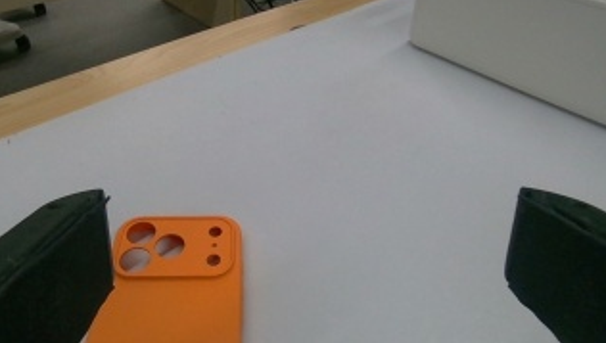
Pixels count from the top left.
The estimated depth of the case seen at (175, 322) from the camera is 202 mm.
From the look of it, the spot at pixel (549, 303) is 75 mm from the camera.
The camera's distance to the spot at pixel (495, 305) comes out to 244 mm.
